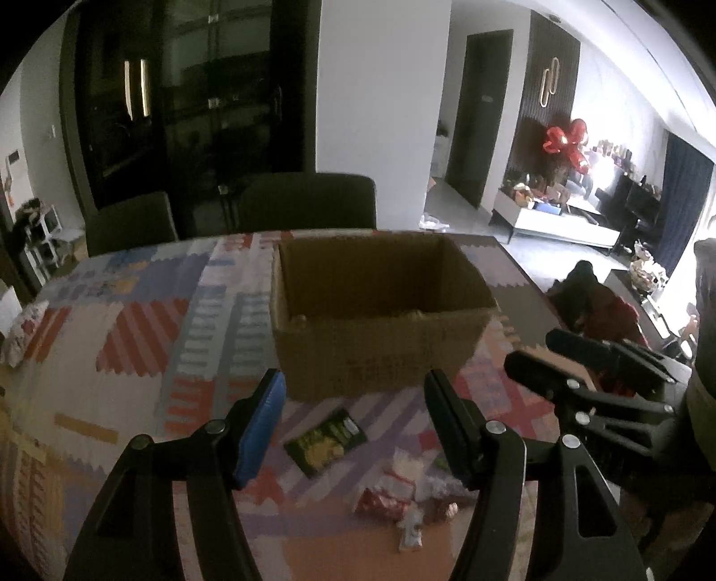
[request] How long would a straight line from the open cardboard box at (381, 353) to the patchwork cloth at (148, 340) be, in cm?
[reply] Around 39.9 cm
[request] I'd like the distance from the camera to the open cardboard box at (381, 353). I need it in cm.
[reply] Around 27.6 cm
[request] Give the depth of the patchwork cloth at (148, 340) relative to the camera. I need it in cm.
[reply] Around 37.7 cm
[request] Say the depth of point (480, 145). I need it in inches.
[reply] Around 95.8 in
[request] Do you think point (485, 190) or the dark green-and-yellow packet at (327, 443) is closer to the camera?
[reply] The dark green-and-yellow packet at (327, 443)
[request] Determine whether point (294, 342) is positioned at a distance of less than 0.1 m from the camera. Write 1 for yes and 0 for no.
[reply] 0
